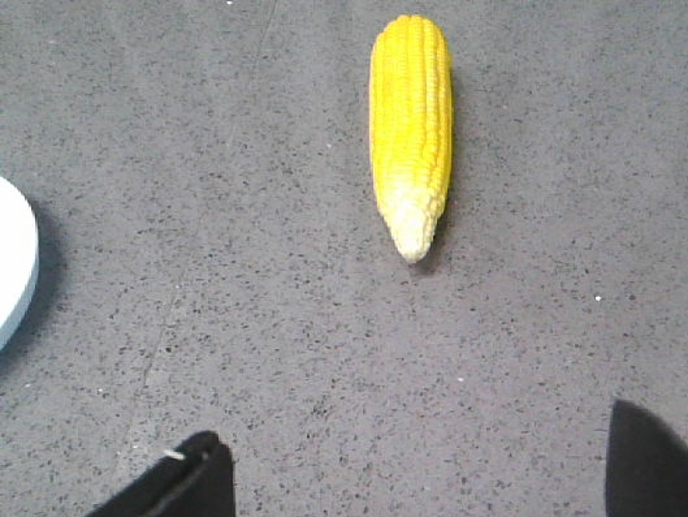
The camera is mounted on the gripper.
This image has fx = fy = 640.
To bring the fingertips to the corn, the gripper must move 0.5 centimeters left, 4.3 centimeters up and 27.1 centimeters forward.
